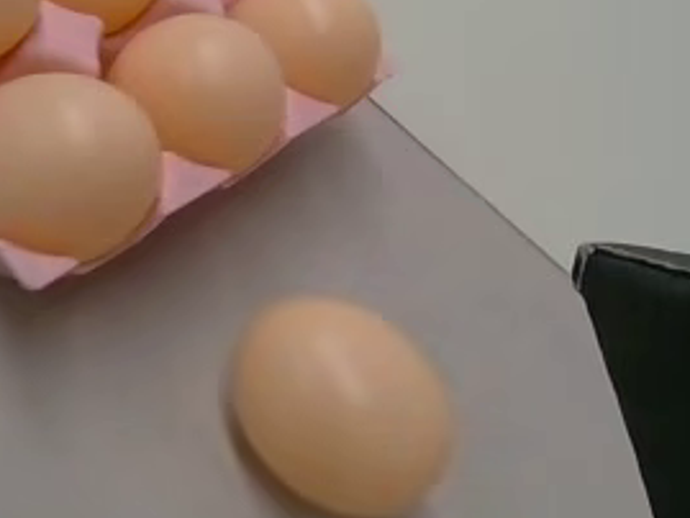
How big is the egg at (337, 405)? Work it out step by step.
True span ≈ 4.7 cm
Opposite edges: (241, 341), (442, 475)
Span in pixels = √((442 − 241)² + (475 − 341)²) = 242 px
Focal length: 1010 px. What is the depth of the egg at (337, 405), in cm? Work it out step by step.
Distance from the camera = focal length × true span ÷ span in pixels = 1010 × 4.7 ÷ 242 = 19.6 cm
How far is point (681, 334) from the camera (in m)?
0.083
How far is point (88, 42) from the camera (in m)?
0.228
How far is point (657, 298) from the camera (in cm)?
8.7
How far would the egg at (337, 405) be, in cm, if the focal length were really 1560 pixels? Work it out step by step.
Distance from the camera = focal length × true span ÷ span in pixels = 1560 × 4.7 ÷ 242 = 30.3 cm
